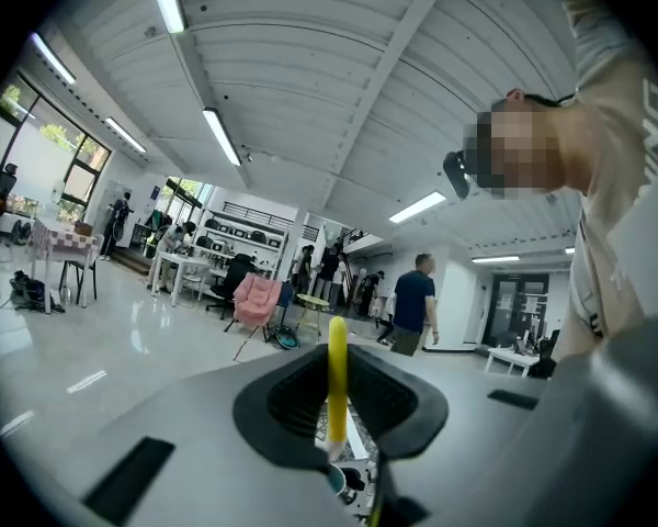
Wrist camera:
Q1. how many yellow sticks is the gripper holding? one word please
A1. one

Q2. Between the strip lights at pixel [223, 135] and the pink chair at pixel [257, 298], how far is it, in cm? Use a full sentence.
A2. The vector from the pink chair at pixel [257, 298] to the strip lights at pixel [223, 135] has a length of 243 cm.

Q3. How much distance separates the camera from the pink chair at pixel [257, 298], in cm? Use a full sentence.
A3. The camera is separated from the pink chair at pixel [257, 298] by 258 cm.

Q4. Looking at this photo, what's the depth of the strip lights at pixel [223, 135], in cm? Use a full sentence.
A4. From where the picture was taken, the strip lights at pixel [223, 135] is about 165 cm away.

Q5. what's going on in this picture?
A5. a black gripper holds a thin yellow object in a bright white room with people, chairs and tables in the background.

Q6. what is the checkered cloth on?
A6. a table on the left

